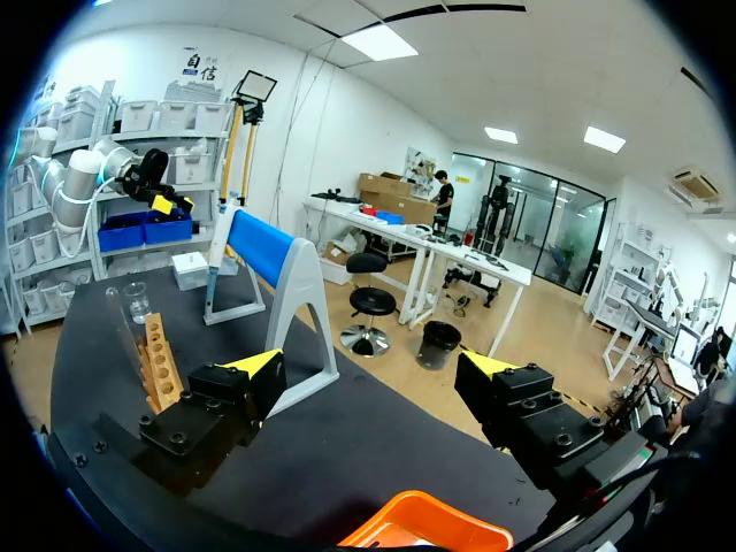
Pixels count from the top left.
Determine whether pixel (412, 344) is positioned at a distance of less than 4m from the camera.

yep

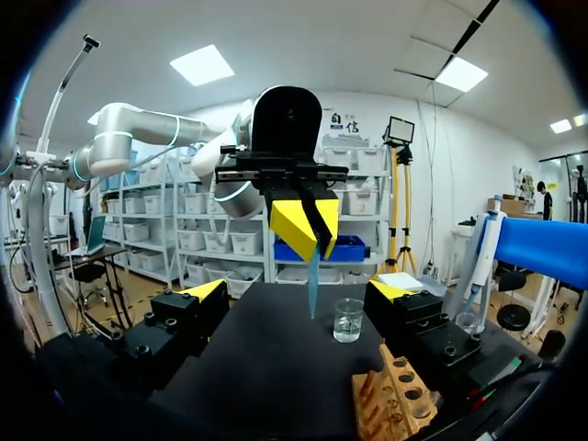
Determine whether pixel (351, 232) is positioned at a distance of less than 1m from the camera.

nope

